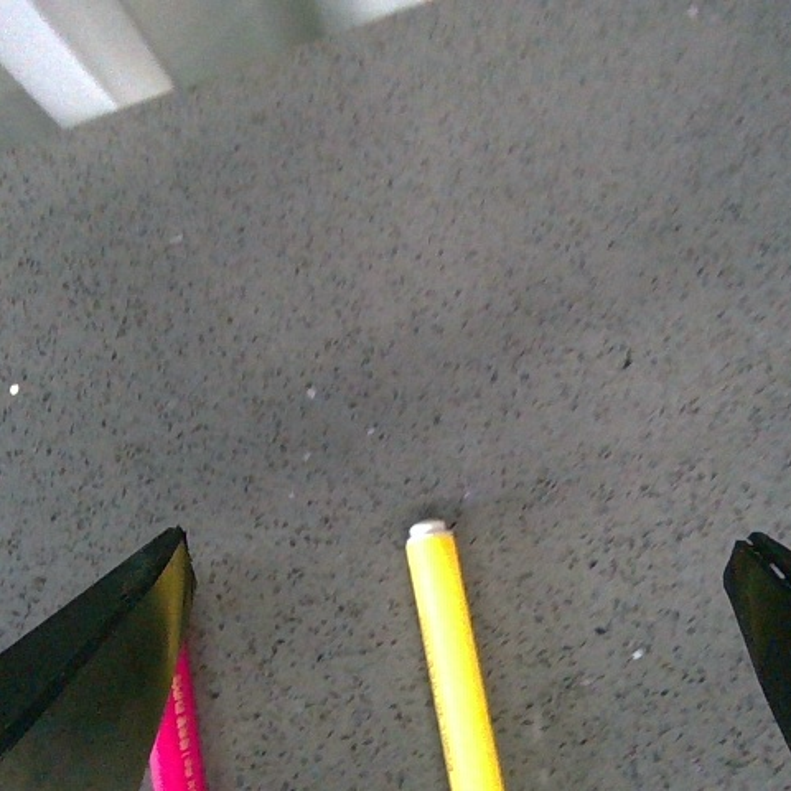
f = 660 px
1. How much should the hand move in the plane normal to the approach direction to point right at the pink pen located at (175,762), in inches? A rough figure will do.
You'd move 3 in left and 5 in down.
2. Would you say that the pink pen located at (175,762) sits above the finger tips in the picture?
No.
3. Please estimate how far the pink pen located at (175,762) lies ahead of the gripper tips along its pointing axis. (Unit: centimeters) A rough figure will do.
4 cm in the pointing direction.
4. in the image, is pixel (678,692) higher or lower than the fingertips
Pixel (678,692) is lower in the image.
